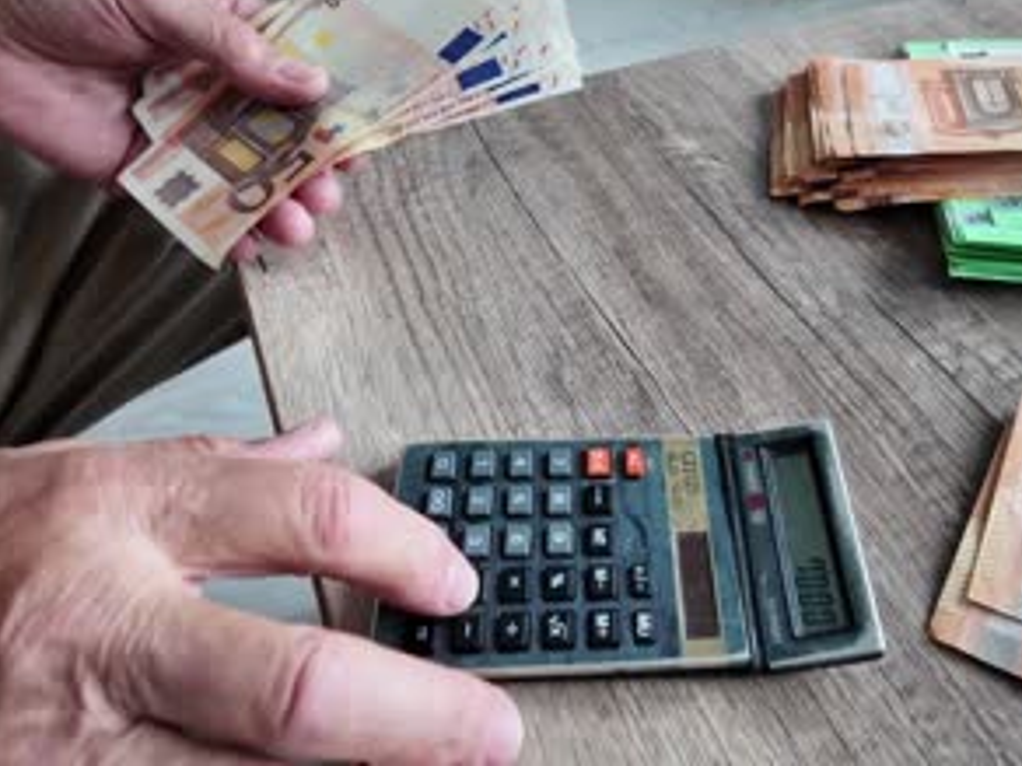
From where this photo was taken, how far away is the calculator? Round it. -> approximately 27cm
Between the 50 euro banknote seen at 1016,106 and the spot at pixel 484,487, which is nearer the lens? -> the spot at pixel 484,487
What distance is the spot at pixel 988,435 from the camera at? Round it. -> approximately 30cm
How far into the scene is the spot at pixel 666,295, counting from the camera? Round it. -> approximately 34cm
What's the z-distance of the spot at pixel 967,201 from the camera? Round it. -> approximately 36cm
